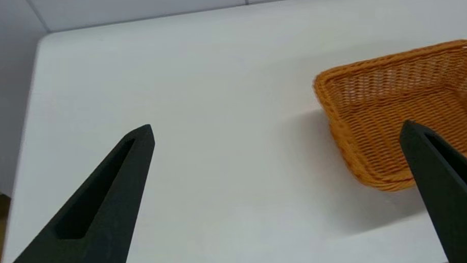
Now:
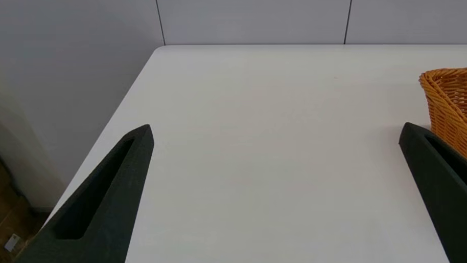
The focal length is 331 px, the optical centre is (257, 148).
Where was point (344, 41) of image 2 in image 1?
[246, 0]
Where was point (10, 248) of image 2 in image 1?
out of view
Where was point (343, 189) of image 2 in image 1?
[256, 199]
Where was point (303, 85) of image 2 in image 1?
[210, 74]
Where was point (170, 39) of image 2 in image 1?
[52, 24]
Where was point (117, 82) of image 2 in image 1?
[4, 75]
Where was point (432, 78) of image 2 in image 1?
[324, 82]
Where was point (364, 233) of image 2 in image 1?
[275, 240]
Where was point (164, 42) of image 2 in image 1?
[47, 29]
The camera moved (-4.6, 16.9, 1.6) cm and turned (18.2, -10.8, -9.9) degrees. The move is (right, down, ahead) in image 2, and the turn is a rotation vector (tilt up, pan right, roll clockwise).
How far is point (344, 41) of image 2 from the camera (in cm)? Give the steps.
In image 1: (246, 0)
Lens distortion: small
With the camera's turn undone = (246, 0) rotated by (-18.2, 10.8, 9.9) degrees = (323, 118)
Disparity in y = 118 - 41 = 77 px
Pixels from centre = 118 - 148 = -30 px
Depth = (focal length × move down - pixels from centre × move ahead) / disparity = (331 × 16.9 - (-30) × 1.6) / 77 = (5593.9 - (-48)) / 77 = 5641.9 / 77 = 73.3 cm
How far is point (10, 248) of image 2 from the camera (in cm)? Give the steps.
In image 1: out of view, so can't triangulate
Depth ≈ 108.7 cm
